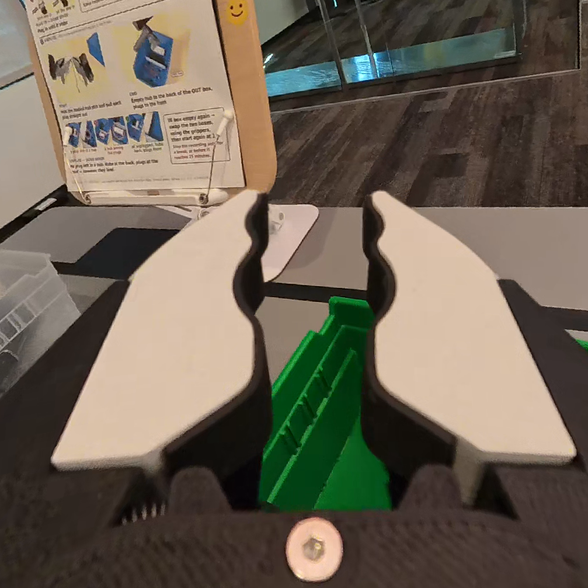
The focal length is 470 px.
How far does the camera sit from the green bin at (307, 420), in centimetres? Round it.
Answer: 35 centimetres
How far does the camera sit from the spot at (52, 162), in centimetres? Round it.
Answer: 323 centimetres
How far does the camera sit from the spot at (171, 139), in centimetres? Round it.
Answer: 49 centimetres
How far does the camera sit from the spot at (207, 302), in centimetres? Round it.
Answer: 9 centimetres
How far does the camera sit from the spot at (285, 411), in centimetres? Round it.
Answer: 33 centimetres
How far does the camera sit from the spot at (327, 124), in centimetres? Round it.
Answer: 277 centimetres
